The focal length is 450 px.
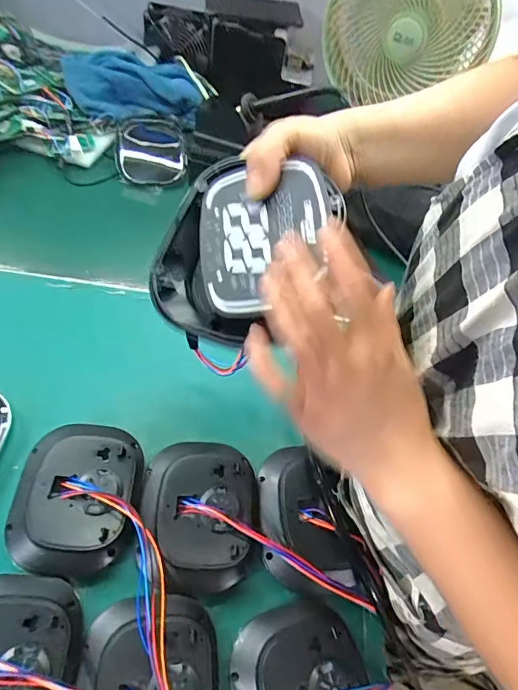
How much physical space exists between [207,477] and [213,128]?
1.705ft

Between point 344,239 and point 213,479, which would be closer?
point 344,239

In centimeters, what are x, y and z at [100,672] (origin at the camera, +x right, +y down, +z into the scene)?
(-12.8, 26.4, 35.9)

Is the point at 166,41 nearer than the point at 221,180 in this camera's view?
No

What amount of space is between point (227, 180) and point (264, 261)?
7.4 centimetres

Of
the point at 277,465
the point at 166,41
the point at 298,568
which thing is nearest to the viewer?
the point at 298,568

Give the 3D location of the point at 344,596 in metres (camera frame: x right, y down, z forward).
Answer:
(0.081, 0.238, 0.422)

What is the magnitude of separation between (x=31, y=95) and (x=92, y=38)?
223 mm

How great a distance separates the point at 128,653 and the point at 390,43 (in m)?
0.76

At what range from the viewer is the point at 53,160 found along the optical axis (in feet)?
2.32

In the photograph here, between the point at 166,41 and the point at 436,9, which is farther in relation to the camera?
the point at 166,41

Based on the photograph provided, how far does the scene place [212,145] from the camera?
67.3cm

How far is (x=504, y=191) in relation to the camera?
238mm

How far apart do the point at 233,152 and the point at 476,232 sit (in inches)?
19.81

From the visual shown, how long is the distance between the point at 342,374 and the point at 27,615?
33.9cm

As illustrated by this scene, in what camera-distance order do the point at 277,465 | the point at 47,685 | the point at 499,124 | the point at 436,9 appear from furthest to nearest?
1. the point at 436,9
2. the point at 277,465
3. the point at 47,685
4. the point at 499,124

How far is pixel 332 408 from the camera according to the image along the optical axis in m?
0.26

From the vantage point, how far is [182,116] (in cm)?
80.3

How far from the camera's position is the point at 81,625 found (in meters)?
0.39

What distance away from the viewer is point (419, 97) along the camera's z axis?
363 mm

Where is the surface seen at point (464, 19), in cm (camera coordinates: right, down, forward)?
(27.2, -43.1, 58.9)

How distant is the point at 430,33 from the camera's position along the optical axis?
0.59 metres

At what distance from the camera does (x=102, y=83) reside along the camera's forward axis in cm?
73.4
